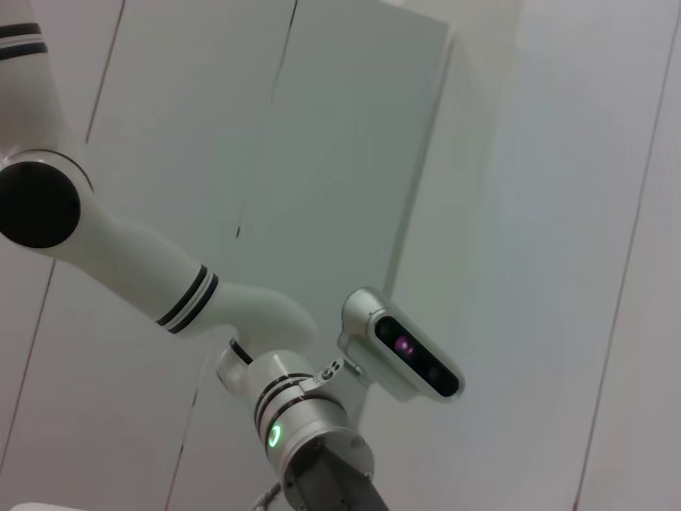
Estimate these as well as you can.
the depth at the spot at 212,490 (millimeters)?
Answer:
1381mm.
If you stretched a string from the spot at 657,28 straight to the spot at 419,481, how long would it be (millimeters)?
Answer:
732mm.
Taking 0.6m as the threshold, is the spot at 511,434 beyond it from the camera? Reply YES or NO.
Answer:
YES.
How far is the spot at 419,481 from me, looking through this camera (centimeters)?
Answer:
104.4cm.
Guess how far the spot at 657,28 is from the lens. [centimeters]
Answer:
73.7cm.
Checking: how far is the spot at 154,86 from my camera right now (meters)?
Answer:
1.389m.
